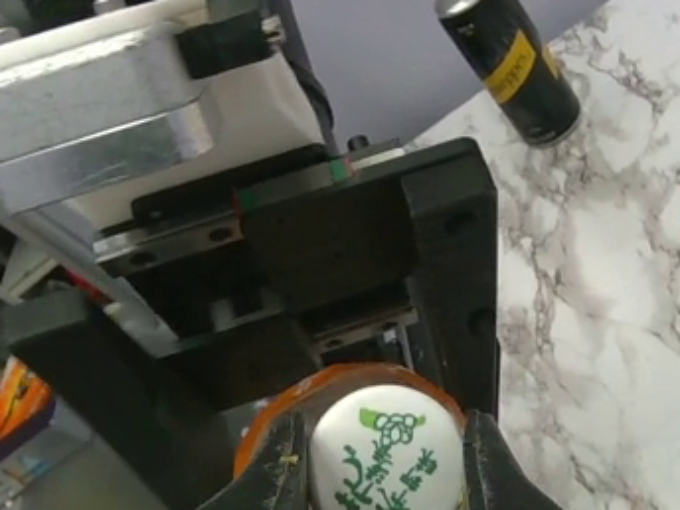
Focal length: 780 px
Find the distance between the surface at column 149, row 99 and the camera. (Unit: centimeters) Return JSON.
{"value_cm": 13.8}
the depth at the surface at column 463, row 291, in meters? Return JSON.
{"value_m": 0.195}
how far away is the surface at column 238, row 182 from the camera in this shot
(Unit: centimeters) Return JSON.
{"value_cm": 19.1}
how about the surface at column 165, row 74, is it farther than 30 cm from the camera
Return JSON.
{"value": false}
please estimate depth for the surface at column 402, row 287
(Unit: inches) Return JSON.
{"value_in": 9.4}
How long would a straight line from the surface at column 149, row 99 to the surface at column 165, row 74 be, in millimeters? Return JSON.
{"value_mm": 5}
